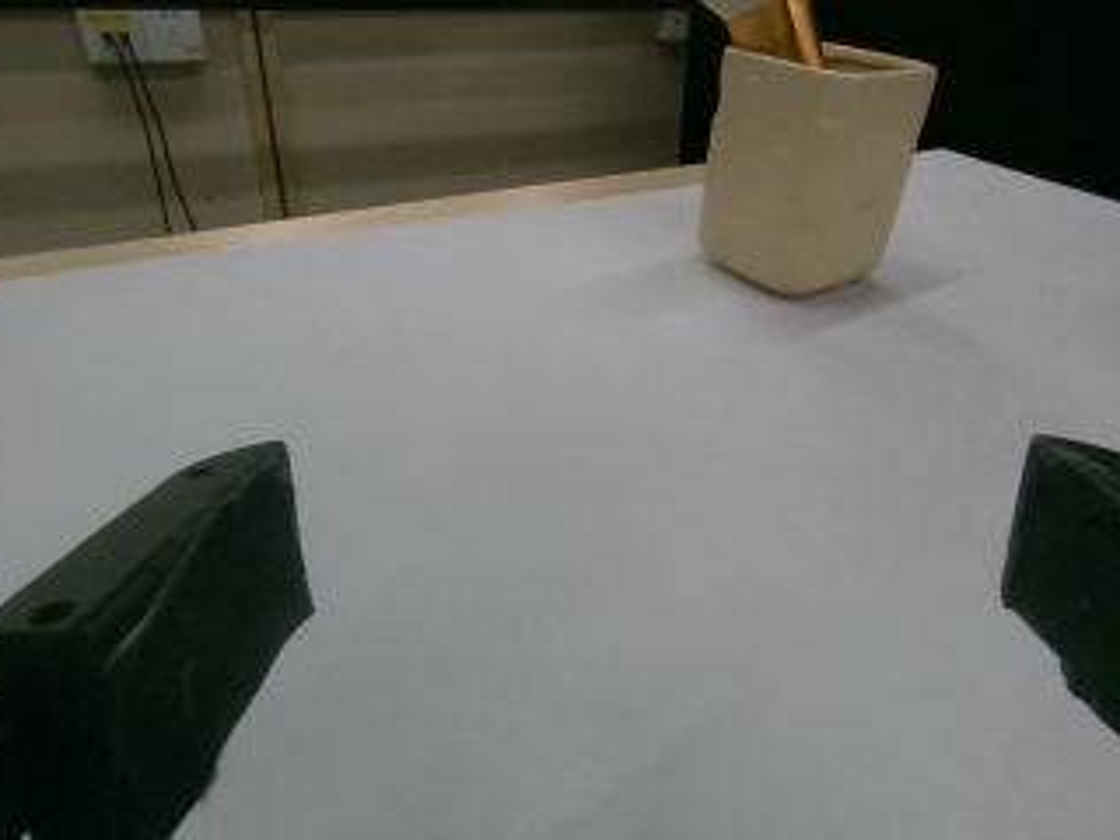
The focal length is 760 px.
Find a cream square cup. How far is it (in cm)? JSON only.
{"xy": [817, 131], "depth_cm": 33.7}
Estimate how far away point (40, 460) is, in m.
0.249
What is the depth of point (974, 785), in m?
0.173
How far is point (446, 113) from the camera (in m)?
1.563
